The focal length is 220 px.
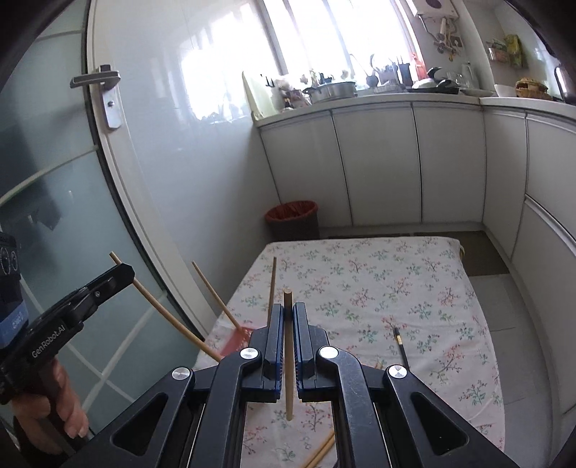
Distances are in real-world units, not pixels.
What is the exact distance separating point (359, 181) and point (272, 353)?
1.124 m

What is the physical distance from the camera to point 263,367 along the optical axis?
3.00 inches

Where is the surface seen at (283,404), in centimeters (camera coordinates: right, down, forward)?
(-0.9, 25.3, 31.0)

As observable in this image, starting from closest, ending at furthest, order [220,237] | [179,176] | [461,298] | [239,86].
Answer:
[461,298] < [179,176] < [220,237] < [239,86]

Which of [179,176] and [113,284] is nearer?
[113,284]

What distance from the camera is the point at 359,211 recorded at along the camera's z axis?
1.161 metres

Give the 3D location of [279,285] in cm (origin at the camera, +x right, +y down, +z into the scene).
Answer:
(-2.6, 8.5, 58.2)

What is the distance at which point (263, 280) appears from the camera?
61.5 cm

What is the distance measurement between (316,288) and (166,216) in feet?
1.556

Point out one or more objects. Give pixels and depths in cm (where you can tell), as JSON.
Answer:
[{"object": "floral-print cloth", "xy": [414, 288], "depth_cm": 44.3}, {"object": "red-rimmed waste bin", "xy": [293, 220], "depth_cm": 98.2}, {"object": "gold band", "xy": [398, 339]}]

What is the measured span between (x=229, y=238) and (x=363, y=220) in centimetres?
73.2

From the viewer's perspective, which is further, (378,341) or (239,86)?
(239,86)

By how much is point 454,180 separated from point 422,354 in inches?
39.00

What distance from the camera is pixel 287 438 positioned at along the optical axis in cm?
25.4

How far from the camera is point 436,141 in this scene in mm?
795

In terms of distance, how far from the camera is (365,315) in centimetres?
43.0

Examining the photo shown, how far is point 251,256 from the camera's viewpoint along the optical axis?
99.9 cm

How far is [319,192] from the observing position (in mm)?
1171
